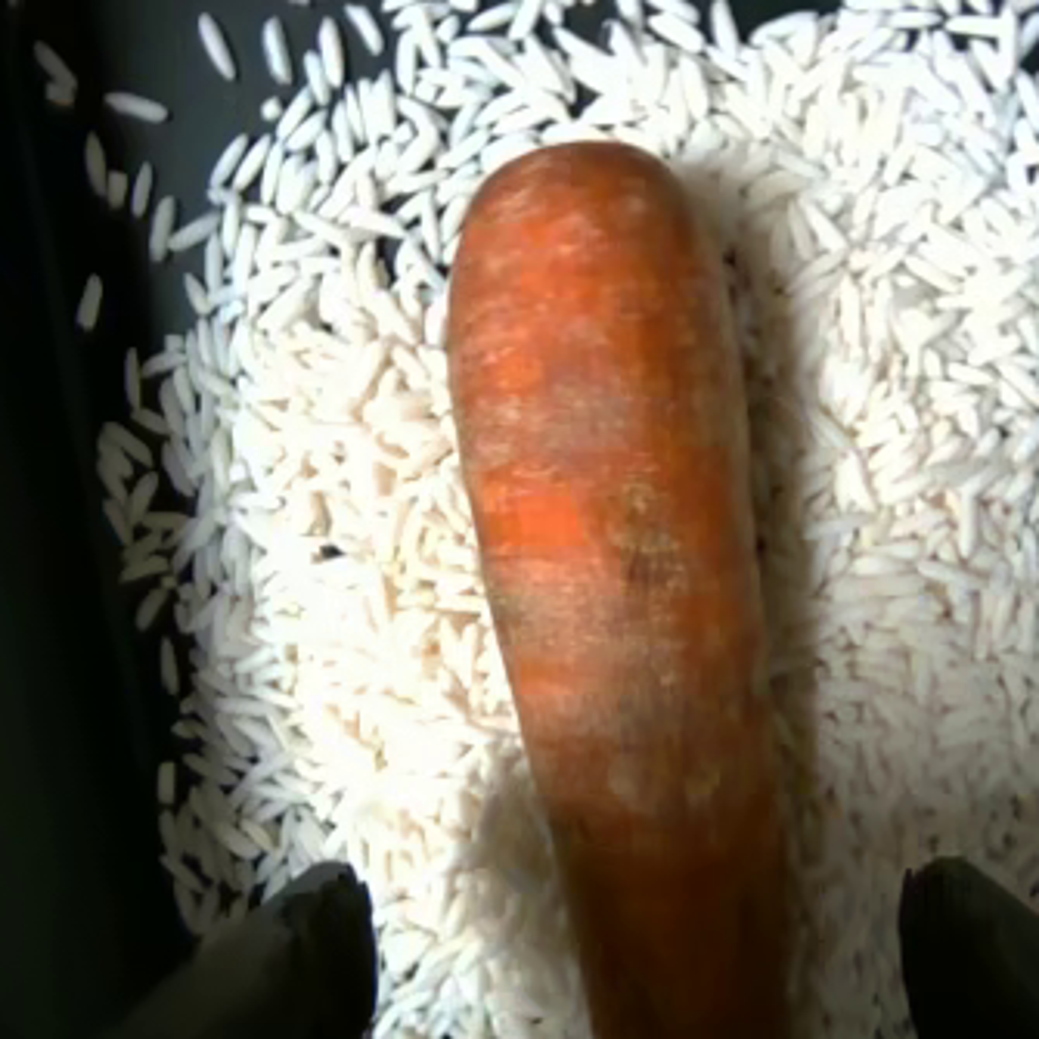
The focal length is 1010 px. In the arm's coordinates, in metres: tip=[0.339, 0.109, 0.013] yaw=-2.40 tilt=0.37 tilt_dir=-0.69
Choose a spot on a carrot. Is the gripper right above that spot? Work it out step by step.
Carrot: at (590, 305)
Going straight down, the gripper lands at: (617, 916)
Offset right in the image ≈ -0.002 m
Offset up in the image ≈ 0.056 m
Image right, in the arm's axes = (cos(yaw), sin(yaw)) = (cos(-2.40), sin(-2.40)) = (-0.737, -0.675)
Image up, in the arm's axes = (-sin(yaw), cos(yaw)) = (0.675, -0.737)
Move = offset right · image right + offset up · image up = -0.002 · (-0.737, -0.675) + 0.056 · (0.675, -0.737) = (0.039, -0.040) m
Goal = tip + move = (0.339, 0.109) + (0.039, -0.040) = (0.378, 0.069) m
Distance to move = √(0.039² + (-0.040)²) = 0.056 m
Lined up (within 0.02 m)? 0.056 ≥ 0.02, so no
